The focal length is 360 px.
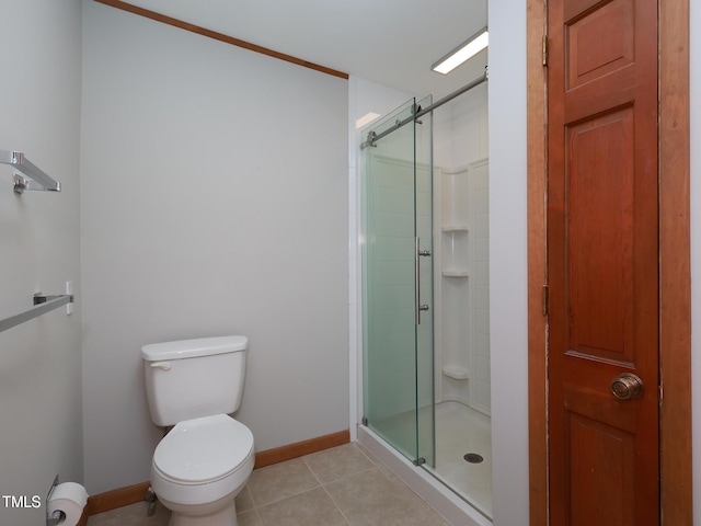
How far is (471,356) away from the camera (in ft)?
9.27

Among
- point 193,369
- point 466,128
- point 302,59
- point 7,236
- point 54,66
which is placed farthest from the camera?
point 466,128

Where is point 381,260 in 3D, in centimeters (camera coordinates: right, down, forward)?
(20, -2, 230)

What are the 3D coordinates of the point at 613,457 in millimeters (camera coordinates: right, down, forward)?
(746, 550, 1009)

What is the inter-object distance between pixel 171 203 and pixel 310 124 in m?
0.98

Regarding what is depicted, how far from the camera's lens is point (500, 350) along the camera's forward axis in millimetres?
1327

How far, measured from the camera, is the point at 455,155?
2.91 meters

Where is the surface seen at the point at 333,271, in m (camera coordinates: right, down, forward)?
(-0.11, 0.05, 2.37)

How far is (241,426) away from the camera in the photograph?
167cm

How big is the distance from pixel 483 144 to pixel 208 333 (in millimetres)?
2286

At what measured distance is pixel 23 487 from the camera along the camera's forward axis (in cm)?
100

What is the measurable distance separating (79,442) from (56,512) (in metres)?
0.67

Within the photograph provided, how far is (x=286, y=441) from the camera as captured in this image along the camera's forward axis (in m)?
2.21

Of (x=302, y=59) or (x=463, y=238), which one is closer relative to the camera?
(x=302, y=59)

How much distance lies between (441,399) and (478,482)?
1088mm

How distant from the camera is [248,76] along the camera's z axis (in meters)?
2.09

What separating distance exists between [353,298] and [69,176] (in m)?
1.65

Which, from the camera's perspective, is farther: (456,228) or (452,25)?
(456,228)

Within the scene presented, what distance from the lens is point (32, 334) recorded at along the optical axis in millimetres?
1114

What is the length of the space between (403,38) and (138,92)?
145 centimetres

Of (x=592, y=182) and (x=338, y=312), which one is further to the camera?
(x=338, y=312)

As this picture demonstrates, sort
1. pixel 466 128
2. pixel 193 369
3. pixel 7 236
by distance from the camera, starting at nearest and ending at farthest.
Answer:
pixel 7 236, pixel 193 369, pixel 466 128

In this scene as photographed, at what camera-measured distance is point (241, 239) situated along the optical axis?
206cm
